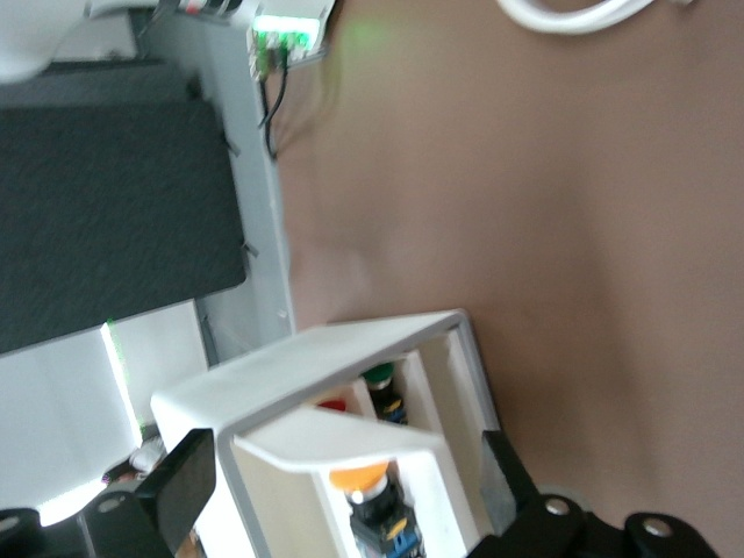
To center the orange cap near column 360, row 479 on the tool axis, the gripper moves 0cm to the right and 7cm down.
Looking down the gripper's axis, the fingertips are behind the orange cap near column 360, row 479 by 10cm.
